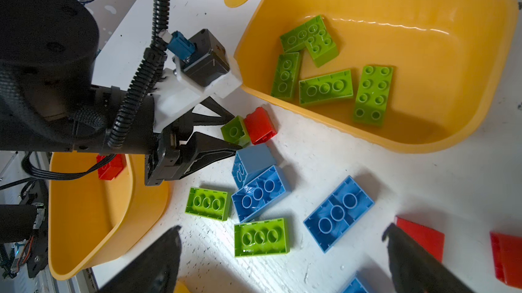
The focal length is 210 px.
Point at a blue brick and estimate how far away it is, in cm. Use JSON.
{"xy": [268, 188], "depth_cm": 23.4}
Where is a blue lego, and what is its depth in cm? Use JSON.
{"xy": [348, 202], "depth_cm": 19.9}
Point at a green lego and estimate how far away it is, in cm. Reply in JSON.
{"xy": [262, 236], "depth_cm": 23.3}
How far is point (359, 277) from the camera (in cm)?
17.8
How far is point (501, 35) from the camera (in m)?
0.15
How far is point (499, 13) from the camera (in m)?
0.16
